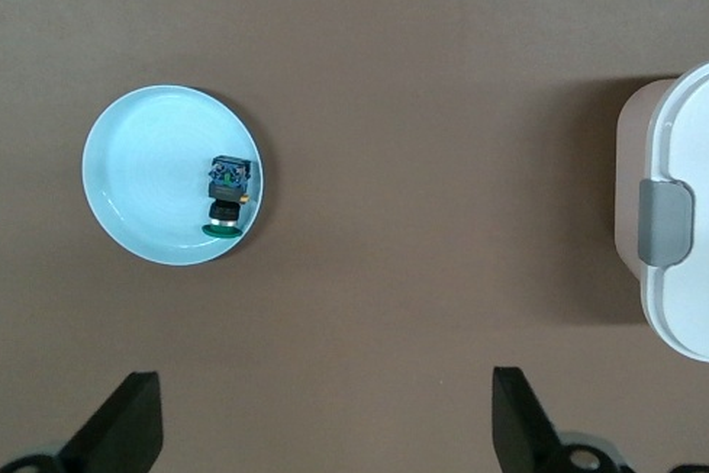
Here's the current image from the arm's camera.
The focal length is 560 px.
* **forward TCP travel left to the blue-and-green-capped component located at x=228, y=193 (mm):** 388
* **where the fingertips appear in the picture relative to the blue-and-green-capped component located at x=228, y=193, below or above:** below
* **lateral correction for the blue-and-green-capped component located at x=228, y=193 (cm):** 12 left
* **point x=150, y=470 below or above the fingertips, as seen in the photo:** below
